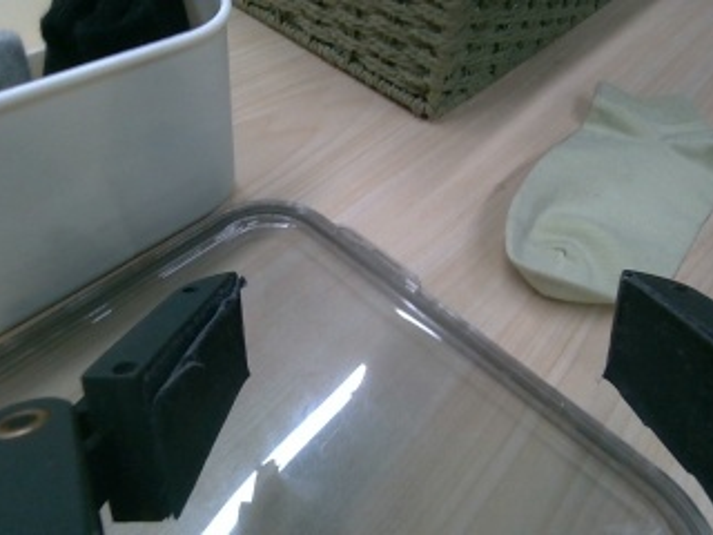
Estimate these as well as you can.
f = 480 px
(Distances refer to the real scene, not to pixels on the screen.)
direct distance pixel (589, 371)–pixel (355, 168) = 5.1 in.
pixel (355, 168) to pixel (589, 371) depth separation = 2.1 in.
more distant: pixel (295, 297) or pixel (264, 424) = Pixel (295, 297).
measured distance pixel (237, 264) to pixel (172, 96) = 2.5 in.
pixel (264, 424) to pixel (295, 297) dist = 1.8 in.
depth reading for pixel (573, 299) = 7.3 in.
